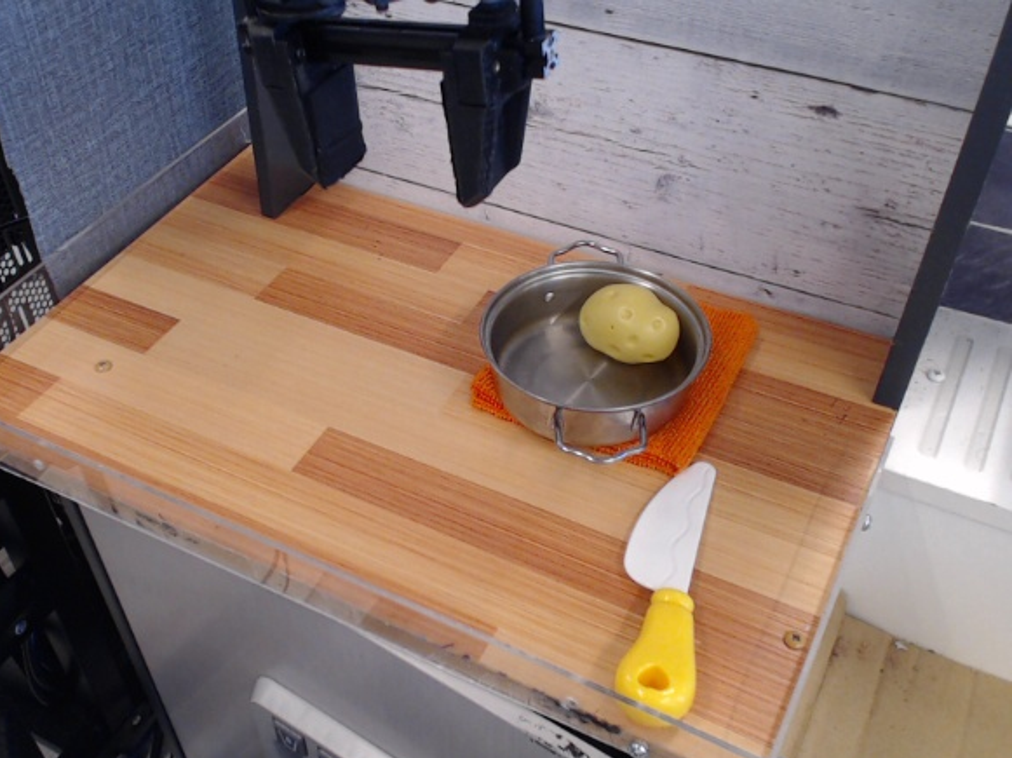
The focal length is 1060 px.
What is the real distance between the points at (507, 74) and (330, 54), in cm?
5.7
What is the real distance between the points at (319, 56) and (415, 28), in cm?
3.3
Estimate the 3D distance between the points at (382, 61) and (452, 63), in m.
0.030
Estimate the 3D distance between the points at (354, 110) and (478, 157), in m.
0.062
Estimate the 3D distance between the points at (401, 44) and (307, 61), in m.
0.033
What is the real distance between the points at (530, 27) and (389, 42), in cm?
4.3
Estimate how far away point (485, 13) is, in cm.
27.9
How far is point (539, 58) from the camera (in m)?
0.280
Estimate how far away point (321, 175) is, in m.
0.332
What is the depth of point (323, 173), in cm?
33.2
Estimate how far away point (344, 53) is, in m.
0.307
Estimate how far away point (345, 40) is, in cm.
30.4
